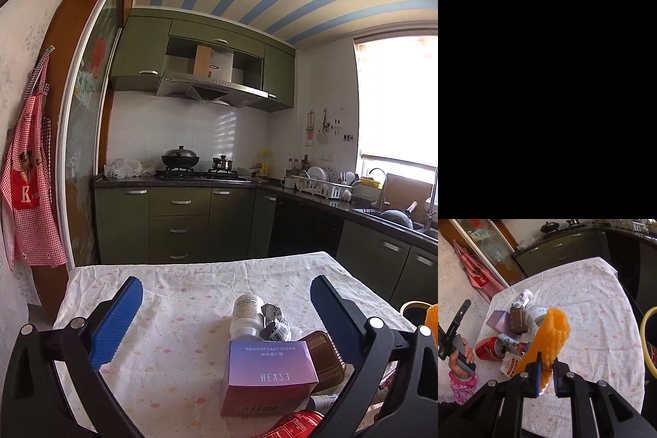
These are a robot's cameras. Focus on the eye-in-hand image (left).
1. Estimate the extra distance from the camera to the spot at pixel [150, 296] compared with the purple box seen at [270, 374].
20.0 cm.
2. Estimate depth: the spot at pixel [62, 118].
58.9 cm.
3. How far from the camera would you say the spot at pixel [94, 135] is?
126.1 cm.
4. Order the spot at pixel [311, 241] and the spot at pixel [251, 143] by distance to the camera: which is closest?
The spot at pixel [311, 241].
